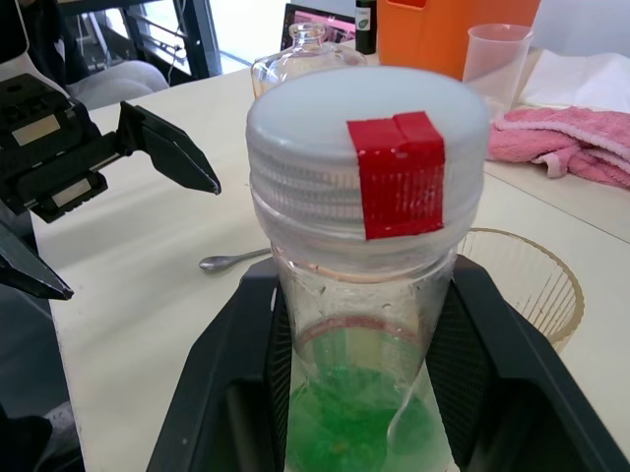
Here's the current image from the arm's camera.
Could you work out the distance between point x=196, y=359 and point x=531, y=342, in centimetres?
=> 5.3
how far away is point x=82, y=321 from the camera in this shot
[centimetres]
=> 26.5
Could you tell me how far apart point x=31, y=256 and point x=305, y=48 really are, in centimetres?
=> 25.5
